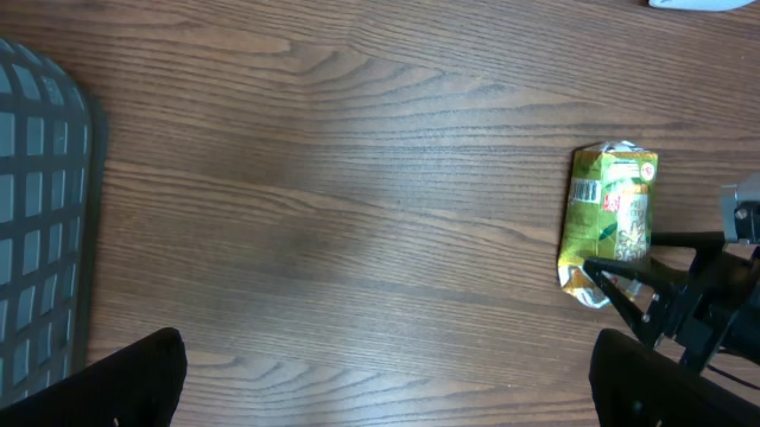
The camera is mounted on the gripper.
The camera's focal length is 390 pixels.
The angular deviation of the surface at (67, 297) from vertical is 14 degrees.
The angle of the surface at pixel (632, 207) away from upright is 86 degrees.
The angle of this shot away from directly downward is 10 degrees.
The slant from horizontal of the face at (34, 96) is 80 degrees.
